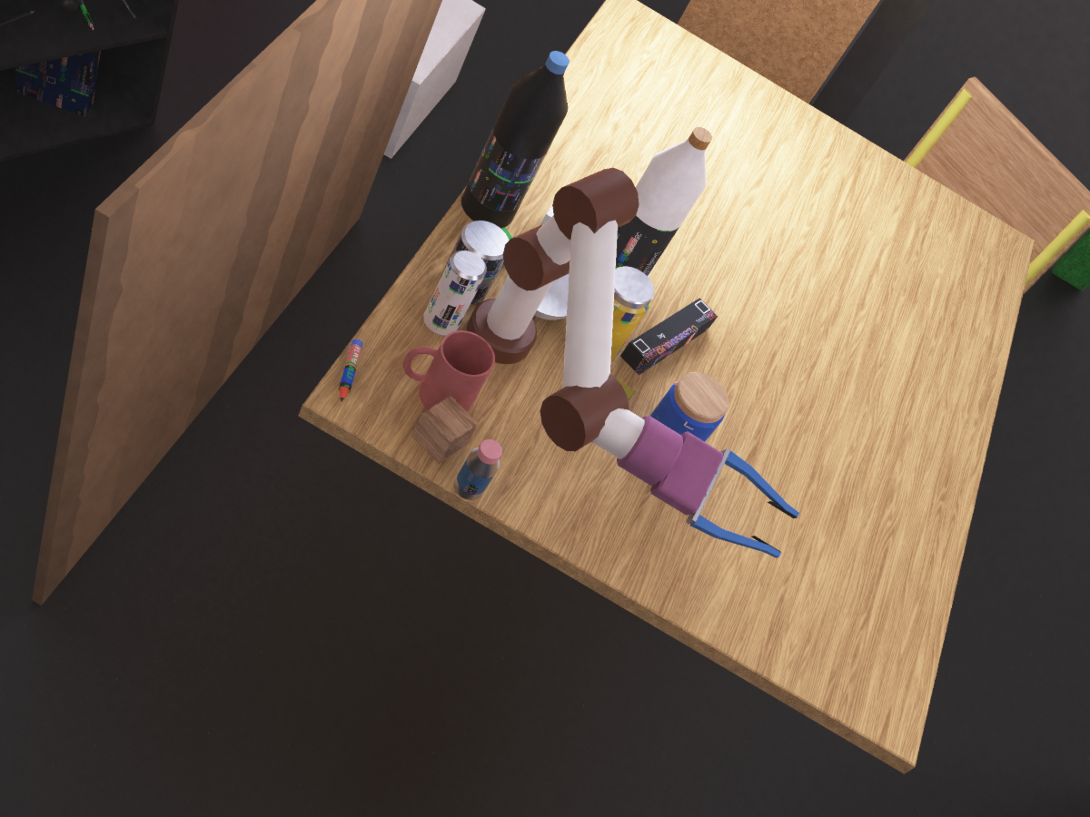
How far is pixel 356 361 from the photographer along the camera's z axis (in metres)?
1.858

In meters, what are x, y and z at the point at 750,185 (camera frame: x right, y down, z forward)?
(0.365, -0.396, 2.422)

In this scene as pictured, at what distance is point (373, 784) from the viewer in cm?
250.6

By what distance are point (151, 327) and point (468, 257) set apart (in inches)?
22.61

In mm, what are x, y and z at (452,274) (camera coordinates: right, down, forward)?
(-126, -183, 1864)

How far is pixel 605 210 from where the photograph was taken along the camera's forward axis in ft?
5.601

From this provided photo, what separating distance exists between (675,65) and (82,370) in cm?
123.8

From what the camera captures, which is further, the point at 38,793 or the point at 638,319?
the point at 38,793

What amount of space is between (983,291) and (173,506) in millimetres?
1595

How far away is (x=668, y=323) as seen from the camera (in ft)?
6.857

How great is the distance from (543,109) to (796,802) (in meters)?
1.599

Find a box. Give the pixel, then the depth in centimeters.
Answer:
(668,336), 207.5 centimeters

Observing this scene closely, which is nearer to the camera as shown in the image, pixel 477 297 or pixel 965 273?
pixel 477 297

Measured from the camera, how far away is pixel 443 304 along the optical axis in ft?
6.254

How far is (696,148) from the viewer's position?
1935 mm

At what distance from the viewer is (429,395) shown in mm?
1857

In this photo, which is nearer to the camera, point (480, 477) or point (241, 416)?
point (480, 477)

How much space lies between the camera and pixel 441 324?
1935 mm
